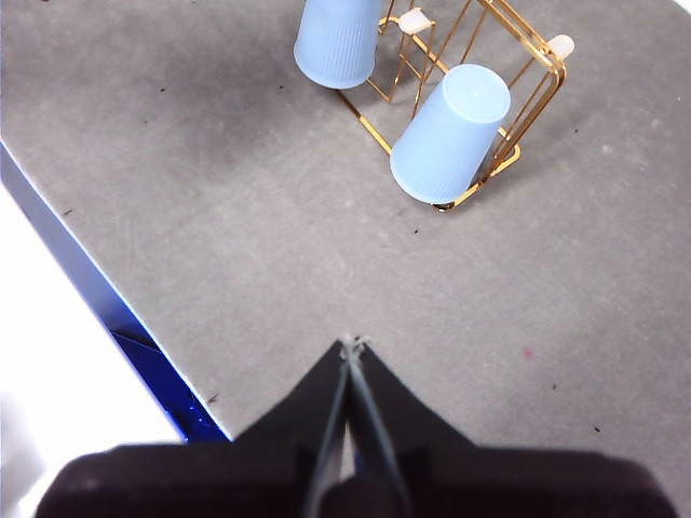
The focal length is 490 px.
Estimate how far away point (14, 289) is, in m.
0.424
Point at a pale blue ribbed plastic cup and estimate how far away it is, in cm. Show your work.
Position in the image: (439, 151)
Opposite edges: (411, 194), (496, 74)
Apparent size = √((496 - 411)² + (194 - 74)²) = 147 px
Actual size ≈ 12.4 cm
Distance from the camera = focal length · actual size / apparent size = 490 · 12.4 / 147 = 41.3 cm
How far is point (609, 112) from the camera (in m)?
0.579
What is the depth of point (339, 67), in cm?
46.1
